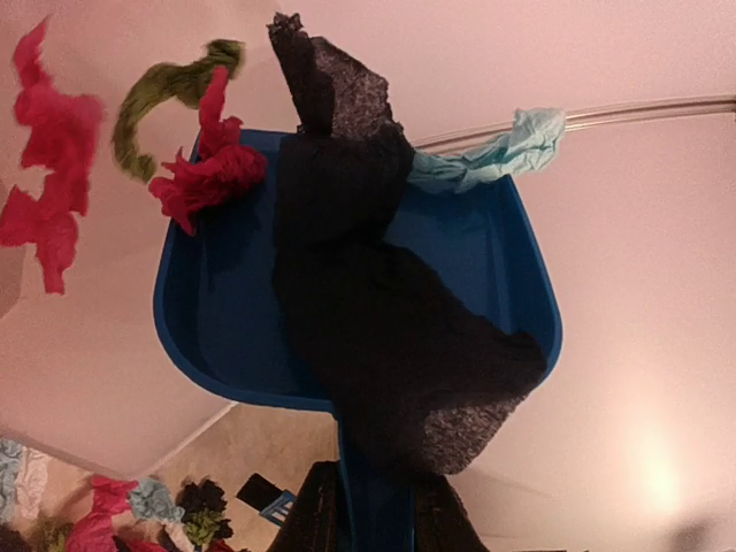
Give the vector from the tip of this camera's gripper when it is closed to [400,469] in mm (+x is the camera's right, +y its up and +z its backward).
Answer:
(5, 11, 17)

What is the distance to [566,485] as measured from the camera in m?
0.686

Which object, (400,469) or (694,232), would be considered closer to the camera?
(400,469)

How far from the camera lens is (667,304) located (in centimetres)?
62.0

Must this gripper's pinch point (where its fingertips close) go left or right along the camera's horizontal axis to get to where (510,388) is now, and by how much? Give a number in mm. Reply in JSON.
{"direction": "right", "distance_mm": 31}

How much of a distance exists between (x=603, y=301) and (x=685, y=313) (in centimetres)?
17.9

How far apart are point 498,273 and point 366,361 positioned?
7.5 centimetres

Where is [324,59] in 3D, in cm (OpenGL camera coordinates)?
(-1.3, 6.5, -10.9)

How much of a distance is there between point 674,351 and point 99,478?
2.942 ft

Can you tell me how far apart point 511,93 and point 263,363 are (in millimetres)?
602

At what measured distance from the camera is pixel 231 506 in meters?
0.457

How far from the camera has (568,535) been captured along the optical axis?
2.226 ft

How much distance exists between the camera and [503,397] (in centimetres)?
8.4

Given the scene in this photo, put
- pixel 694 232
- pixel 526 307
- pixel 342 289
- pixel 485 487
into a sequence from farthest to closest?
pixel 485 487, pixel 694 232, pixel 526 307, pixel 342 289

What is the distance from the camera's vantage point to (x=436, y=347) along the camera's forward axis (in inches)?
3.70

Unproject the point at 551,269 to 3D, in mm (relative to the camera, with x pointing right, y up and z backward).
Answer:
(338, 13, -703)

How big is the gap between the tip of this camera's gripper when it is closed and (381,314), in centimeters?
4.2

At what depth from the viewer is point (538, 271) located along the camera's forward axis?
12.8cm

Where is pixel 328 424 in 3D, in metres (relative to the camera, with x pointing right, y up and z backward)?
(-0.079, -0.287, -0.749)

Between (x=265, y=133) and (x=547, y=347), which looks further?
(x=265, y=133)

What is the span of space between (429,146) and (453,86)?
0.225 metres

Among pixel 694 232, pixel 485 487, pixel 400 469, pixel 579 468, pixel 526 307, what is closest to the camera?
pixel 400 469

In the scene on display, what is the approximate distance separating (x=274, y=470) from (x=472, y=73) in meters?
0.642

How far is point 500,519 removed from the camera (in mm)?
732

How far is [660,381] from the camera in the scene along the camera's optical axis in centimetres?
62.3

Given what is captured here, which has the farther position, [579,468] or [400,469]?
[579,468]

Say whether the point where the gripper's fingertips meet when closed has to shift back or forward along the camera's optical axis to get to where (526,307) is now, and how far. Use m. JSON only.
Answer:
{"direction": "forward", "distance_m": 0.035}
